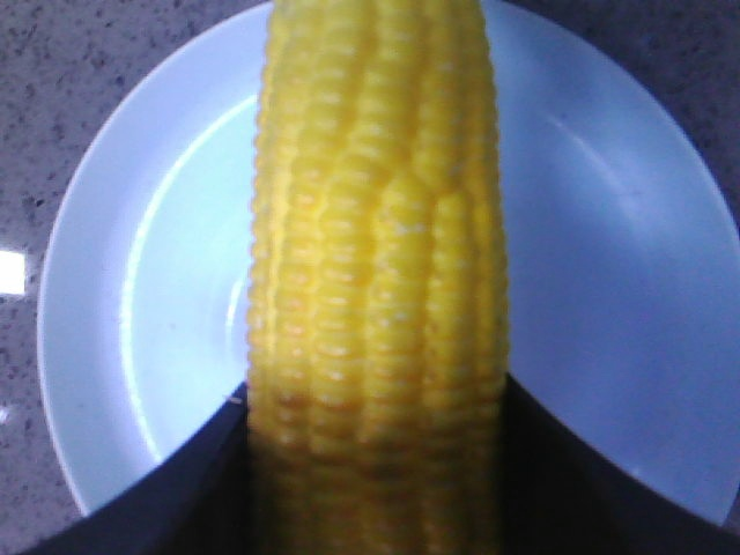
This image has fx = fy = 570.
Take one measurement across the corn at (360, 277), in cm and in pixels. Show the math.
Actual size ~ 4.5 cm
Edges: (251, 277), (505, 277)
Apparent size = 505 - 251 = 254 px
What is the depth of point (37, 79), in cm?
18.0
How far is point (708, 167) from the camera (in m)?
0.144
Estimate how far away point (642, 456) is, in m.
0.153
